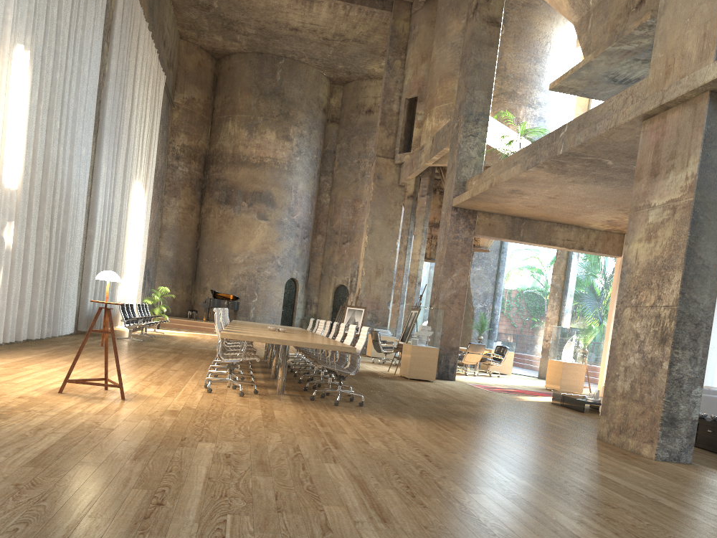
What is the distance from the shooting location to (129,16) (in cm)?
1648

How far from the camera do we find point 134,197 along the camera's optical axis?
19027 millimetres

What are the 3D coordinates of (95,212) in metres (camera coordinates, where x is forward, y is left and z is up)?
(14.81, 6.08, 1.28)

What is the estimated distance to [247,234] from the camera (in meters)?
26.8

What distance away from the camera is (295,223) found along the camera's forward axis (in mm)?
27661

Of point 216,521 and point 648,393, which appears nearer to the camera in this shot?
point 216,521

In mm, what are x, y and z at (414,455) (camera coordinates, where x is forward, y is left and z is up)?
(5222, -475, -1580)

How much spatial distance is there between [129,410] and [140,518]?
300cm

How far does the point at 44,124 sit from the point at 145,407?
22.6 feet

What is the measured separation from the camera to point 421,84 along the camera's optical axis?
2089 cm

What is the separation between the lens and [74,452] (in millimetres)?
4000

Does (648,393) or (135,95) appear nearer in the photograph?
(648,393)

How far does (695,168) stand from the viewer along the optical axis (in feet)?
22.1

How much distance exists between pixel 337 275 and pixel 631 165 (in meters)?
19.3

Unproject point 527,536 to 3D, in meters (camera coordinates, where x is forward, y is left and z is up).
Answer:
(3.35, -0.94, -1.48)

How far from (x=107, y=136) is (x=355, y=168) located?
565 inches

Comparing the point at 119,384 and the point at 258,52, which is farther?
the point at 258,52

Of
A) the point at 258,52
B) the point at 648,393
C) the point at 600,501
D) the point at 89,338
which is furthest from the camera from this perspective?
the point at 258,52

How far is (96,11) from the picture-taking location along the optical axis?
43.8ft

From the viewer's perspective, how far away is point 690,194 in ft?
22.1

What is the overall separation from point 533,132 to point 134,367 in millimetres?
9554

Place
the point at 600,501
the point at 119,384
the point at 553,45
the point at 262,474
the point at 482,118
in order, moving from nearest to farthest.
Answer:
1. the point at 262,474
2. the point at 600,501
3. the point at 119,384
4. the point at 482,118
5. the point at 553,45

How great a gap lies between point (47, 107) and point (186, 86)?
17043mm
